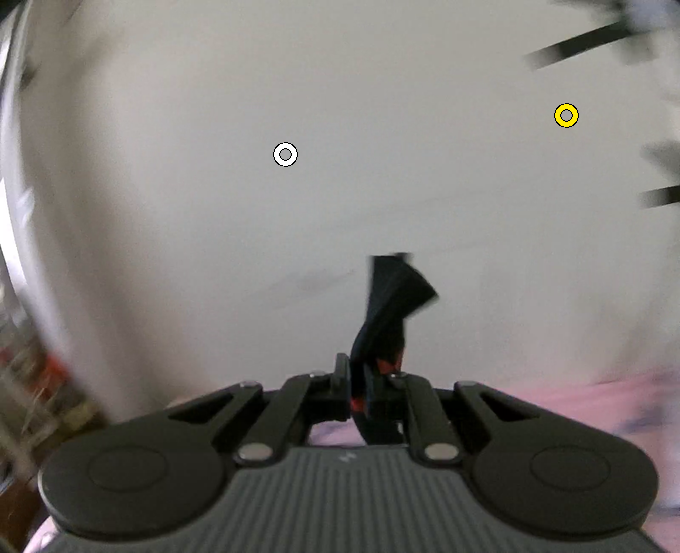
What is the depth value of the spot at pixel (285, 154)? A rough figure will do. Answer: 333mm
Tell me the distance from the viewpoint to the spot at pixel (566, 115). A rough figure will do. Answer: 220mm
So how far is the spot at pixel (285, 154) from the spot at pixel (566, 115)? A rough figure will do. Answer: 304mm
